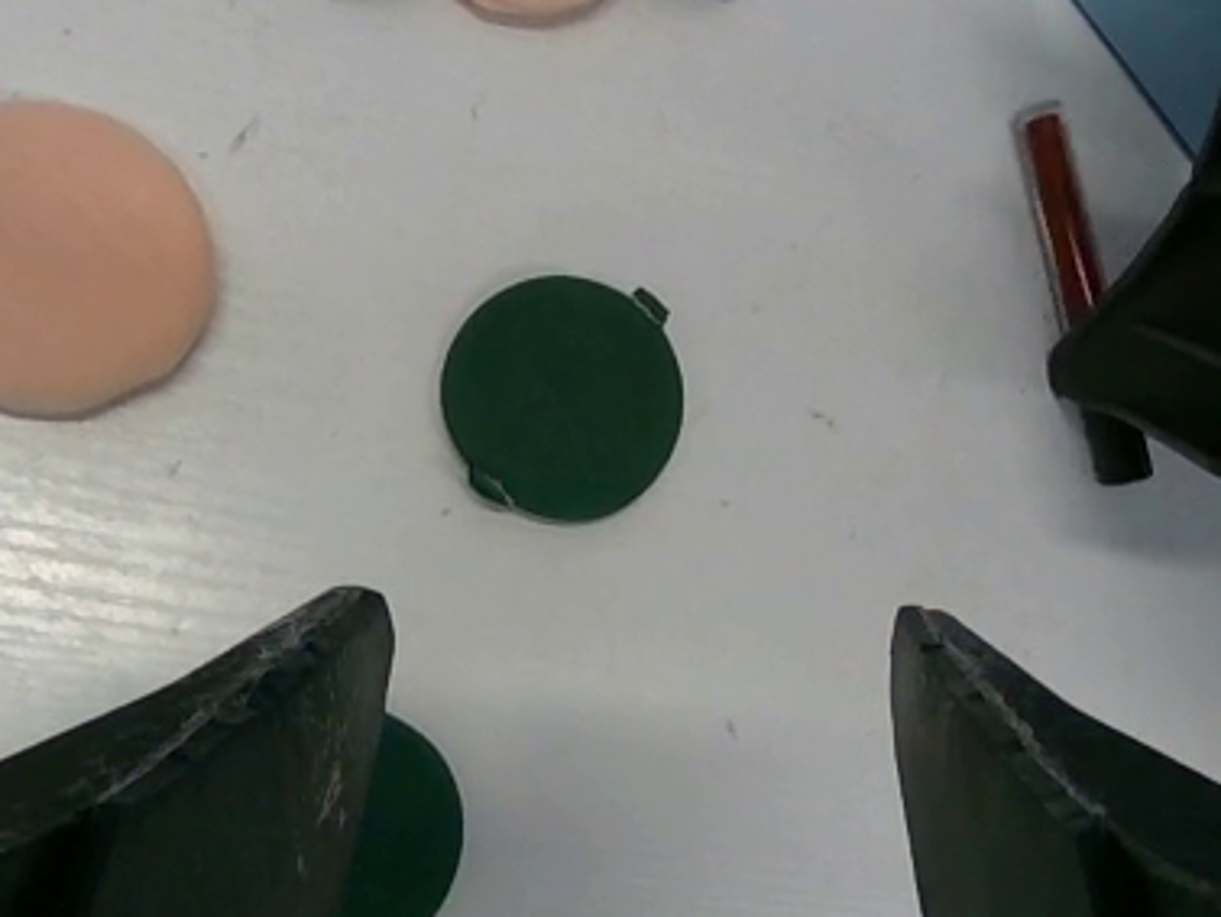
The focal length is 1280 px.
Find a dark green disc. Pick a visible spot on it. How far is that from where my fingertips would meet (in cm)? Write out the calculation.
Where the fingertips would meet: pixel (631, 627), depth ≈ 14.9 cm
Dark green disc: pixel (565, 383), depth ≈ 27.3 cm
Forward = object depth - fingertip depth = 27.3 - 14.9 = 12.4 cm
Right of the fingertips ≈ -1.9 cm
Down from the fingertips ≈ -3.8 cm
Straight-line distance = √(forward² + right² + down²) = √(12.4² + (-1.9)² + (-3.8)²) = 13.1 cm
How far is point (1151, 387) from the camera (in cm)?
29.7
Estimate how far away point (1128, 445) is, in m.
0.327
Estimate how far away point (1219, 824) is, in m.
0.082
